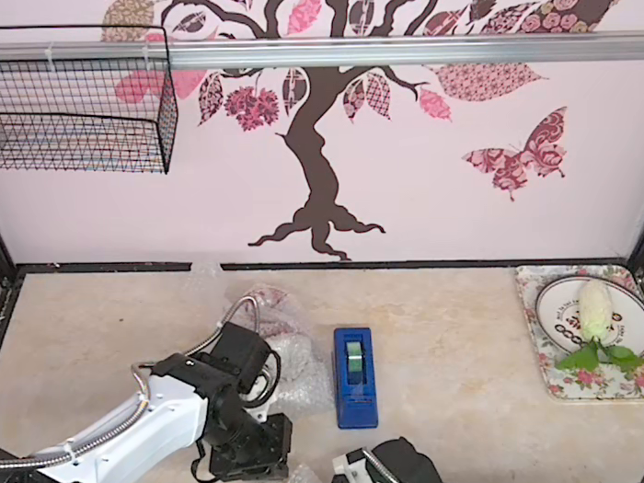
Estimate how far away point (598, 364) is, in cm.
106.3
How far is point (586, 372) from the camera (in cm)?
108.2
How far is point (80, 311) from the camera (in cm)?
116.9
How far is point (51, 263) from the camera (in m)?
1.264
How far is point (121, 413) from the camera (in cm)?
57.4
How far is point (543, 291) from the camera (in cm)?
116.0
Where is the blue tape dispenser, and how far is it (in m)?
(357, 384), 1.001 m
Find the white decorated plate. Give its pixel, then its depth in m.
(633, 323), 1.131 m
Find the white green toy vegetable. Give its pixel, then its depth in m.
(594, 297), 1.126 m
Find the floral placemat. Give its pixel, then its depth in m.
(599, 337), 1.087 m
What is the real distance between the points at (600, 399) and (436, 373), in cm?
25.3
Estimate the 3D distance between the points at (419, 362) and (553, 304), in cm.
26.6
